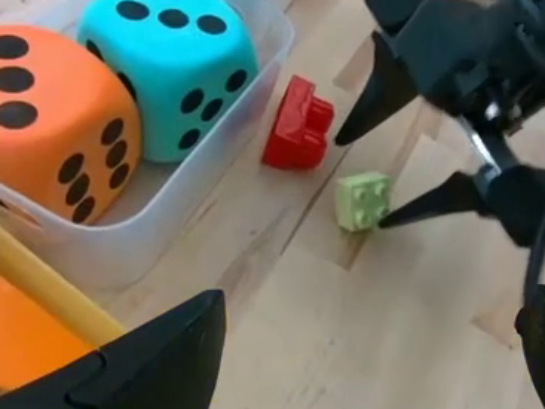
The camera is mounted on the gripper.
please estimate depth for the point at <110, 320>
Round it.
21 centimeters
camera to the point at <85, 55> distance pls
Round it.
26 centimeters
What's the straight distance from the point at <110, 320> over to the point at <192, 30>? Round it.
17 centimeters
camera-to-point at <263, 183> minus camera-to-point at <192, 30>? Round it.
6 centimeters
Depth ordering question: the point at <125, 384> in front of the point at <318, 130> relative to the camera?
yes
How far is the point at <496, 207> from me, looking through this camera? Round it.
24 centimeters
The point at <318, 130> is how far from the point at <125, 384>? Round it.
30 centimeters
